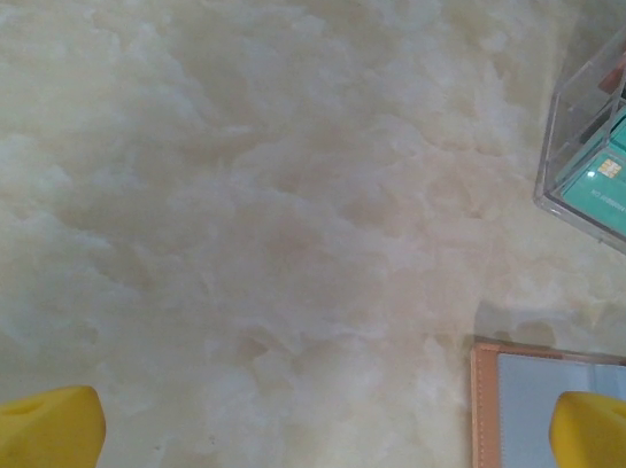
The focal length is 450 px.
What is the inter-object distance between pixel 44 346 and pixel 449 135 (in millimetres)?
233

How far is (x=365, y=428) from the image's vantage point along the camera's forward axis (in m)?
0.200

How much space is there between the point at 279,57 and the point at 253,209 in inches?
3.63

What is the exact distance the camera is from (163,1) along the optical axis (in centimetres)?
24.2

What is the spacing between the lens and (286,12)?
10.39 inches

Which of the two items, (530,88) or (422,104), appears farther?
(530,88)

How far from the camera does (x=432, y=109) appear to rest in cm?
27.2

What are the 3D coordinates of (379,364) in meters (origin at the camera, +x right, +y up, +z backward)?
(0.032, -0.062, -0.212)

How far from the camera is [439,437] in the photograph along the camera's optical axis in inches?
8.20

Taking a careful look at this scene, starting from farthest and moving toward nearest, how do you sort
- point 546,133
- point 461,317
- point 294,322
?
1. point 546,133
2. point 461,317
3. point 294,322

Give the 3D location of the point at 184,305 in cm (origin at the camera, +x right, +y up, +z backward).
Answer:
(-5.5, -3.1, -19.5)

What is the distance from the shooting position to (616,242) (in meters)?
0.279

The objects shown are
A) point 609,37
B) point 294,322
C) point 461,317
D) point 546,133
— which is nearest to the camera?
point 294,322

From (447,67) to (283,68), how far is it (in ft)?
0.360

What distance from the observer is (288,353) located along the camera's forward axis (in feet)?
0.660

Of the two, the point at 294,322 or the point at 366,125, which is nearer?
the point at 294,322

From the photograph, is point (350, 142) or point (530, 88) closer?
point (350, 142)

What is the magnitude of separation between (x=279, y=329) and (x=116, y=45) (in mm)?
161

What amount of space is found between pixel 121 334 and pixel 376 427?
0.118 metres

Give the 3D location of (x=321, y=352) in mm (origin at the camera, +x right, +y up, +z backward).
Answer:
(4, -54, -205)

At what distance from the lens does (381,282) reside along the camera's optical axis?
0.741 feet

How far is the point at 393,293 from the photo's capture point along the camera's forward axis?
0.740ft

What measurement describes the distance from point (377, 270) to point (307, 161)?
0.067 meters
